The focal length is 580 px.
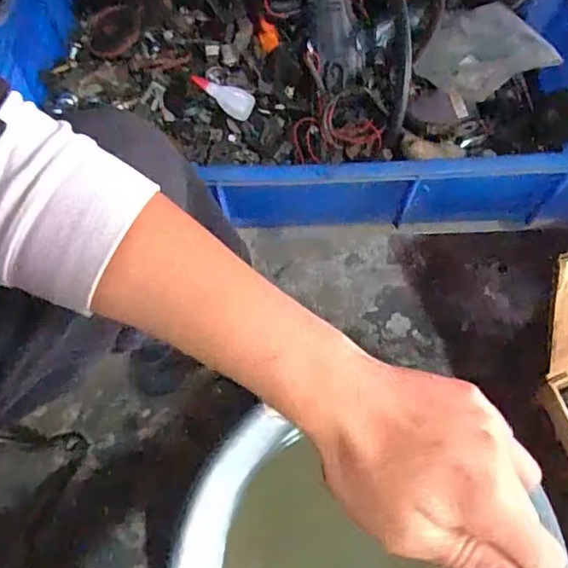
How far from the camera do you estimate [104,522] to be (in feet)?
2.662

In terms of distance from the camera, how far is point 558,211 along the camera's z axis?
0.687 metres

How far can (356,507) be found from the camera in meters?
0.293

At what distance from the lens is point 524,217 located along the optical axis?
0.702m

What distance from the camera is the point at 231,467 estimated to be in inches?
27.12

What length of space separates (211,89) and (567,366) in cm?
53.3

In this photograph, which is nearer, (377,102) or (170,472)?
(377,102)

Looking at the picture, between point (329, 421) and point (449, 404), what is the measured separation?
6.6 centimetres

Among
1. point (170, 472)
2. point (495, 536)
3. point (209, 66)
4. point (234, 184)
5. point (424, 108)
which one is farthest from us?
point (170, 472)

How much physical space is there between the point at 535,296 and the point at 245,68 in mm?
546

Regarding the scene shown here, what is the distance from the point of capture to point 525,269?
88.5 cm

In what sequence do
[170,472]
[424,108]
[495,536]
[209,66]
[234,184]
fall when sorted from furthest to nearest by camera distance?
1. [170,472]
2. [209,66]
3. [424,108]
4. [234,184]
5. [495,536]

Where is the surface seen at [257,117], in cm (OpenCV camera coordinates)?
(-3.5, -21.5, 71.8)

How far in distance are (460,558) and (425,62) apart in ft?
1.754

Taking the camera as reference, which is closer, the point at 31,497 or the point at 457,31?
the point at 457,31

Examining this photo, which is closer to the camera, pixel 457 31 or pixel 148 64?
pixel 457 31

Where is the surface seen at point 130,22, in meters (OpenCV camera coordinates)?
(-0.213, -0.364, 0.770)

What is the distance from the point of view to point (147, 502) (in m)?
0.819

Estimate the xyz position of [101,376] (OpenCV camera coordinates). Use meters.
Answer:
(-0.250, 0.119, 0.841)

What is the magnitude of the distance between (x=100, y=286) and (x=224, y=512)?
1.446 feet

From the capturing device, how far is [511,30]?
620 mm

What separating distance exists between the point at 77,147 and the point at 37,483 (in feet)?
2.070

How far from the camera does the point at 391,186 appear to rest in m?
0.593
